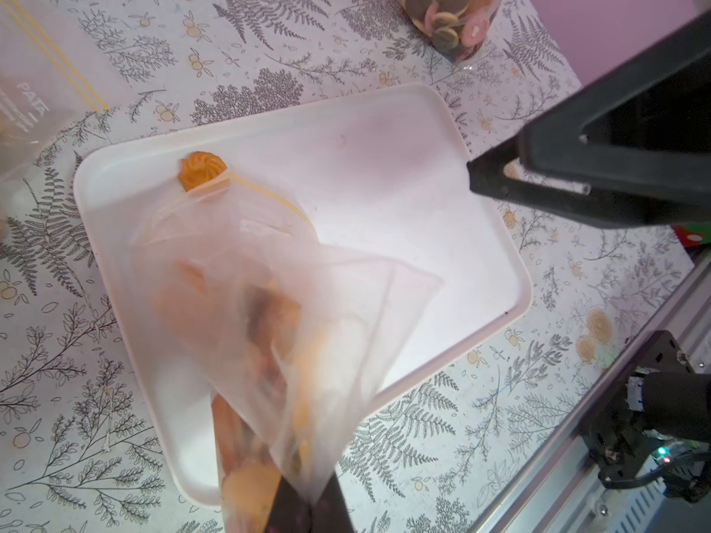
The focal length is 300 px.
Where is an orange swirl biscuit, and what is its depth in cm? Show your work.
Position in the image: (205, 165)
Edges: (178, 178), (219, 157)
Size in pixels = √((219 − 178)² + (178 − 157)²) = 46 px
Real size ≈ 3.8 cm
Distance = focal length × real size ÷ size in pixels = 300 × 3.8 ÷ 46 = 24.8 cm
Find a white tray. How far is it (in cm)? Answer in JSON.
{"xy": [368, 154], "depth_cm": 31.2}
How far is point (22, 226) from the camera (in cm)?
21.9
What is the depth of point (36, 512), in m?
0.188
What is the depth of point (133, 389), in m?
0.215
